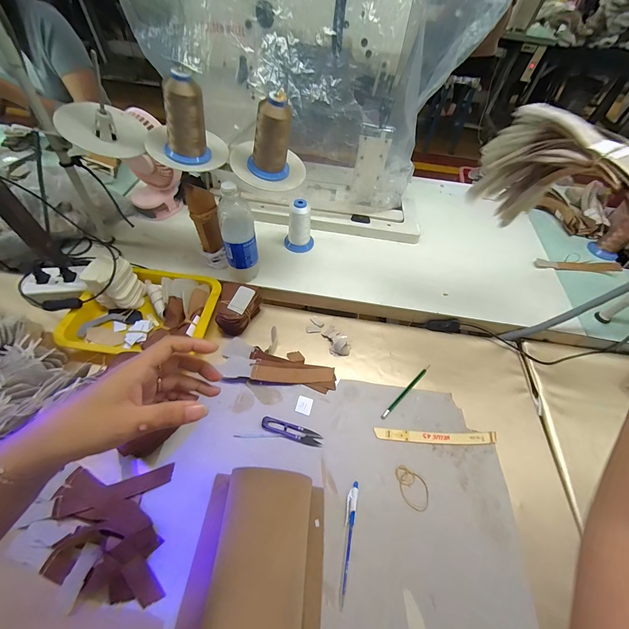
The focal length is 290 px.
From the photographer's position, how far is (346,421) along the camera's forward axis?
1.622ft

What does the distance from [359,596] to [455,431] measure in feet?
0.891

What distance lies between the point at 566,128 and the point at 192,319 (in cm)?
62.4

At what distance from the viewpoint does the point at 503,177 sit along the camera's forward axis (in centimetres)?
41.9

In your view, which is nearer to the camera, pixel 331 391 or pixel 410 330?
pixel 331 391

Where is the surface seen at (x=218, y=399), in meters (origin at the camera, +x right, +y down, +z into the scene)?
(-0.165, 0.146, 0.498)

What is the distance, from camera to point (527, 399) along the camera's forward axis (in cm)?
53.3

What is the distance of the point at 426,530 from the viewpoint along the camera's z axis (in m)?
0.410

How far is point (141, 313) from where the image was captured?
589mm

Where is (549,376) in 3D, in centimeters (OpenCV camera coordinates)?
(45.8, 12.1, 56.5)

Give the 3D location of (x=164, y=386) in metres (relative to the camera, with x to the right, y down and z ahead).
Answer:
(-0.147, 0.071, 0.285)

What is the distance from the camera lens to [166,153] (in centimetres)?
46.0

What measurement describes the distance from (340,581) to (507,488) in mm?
283

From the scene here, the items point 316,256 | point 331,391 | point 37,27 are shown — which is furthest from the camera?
point 37,27

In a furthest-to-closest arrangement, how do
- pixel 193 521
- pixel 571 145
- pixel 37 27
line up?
pixel 37 27 > pixel 193 521 > pixel 571 145

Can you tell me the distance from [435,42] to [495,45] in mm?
2140

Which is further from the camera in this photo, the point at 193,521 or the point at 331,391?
the point at 331,391

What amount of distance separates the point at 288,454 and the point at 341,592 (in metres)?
0.176

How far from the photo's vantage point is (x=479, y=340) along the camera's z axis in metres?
0.604

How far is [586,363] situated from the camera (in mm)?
561

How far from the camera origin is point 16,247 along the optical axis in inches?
24.34

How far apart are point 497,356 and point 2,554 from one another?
2.676ft

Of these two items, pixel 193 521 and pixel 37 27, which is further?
pixel 37 27
